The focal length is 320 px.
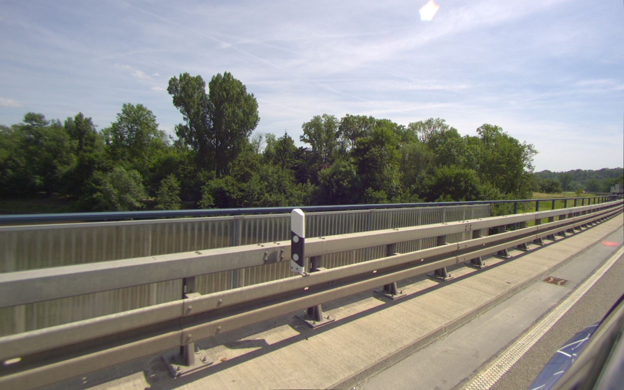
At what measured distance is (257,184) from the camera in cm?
6510

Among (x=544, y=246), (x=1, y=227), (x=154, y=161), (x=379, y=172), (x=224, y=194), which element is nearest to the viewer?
(x=1, y=227)

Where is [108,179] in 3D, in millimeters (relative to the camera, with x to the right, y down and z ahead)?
(-42938, -2382, 69495)

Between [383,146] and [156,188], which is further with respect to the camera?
[156,188]

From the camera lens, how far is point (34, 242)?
253 cm

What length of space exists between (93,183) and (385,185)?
222 ft

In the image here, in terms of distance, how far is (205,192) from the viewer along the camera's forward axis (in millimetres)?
66504

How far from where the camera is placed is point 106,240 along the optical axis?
2.90 m

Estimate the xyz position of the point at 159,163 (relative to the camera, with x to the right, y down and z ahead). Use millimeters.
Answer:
(-35356, -6445, 76816)

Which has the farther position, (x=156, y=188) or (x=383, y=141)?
(x=156, y=188)

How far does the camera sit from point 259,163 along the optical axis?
71.5 m

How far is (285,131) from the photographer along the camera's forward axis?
79733 mm

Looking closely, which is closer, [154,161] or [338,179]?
[338,179]

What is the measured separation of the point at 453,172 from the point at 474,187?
4183mm

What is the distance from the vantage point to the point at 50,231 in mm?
2668

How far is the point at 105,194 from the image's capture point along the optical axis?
71006 millimetres

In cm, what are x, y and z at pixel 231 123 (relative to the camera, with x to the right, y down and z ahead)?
(-1834, -1547, 7710)

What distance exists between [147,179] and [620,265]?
84.8 m

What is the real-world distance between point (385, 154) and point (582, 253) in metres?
58.0

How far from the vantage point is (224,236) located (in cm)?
6781

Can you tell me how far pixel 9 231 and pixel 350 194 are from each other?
194 ft

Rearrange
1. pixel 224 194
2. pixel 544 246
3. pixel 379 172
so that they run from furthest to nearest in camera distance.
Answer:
pixel 224 194
pixel 379 172
pixel 544 246

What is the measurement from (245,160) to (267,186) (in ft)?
38.1
